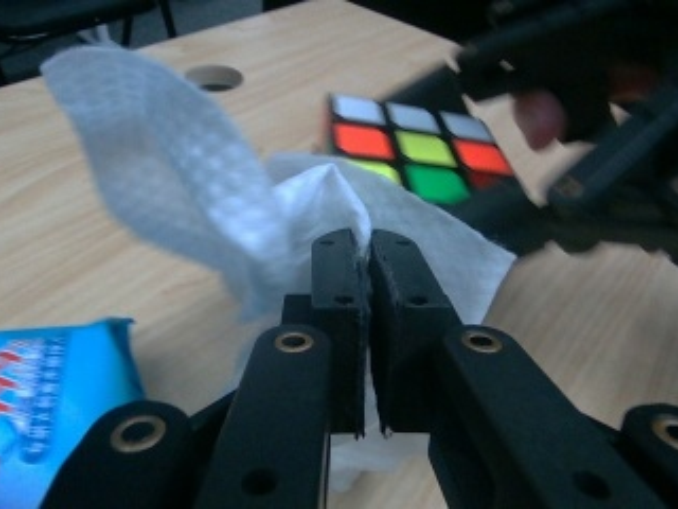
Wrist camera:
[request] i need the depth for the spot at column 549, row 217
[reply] 0.108 metres
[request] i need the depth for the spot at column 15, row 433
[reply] 0.109 metres
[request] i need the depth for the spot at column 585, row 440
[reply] 0.051 metres
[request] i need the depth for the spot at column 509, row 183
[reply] 0.106 metres
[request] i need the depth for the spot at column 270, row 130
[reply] 0.335 metres
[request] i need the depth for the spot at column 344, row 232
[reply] 0.101 metres
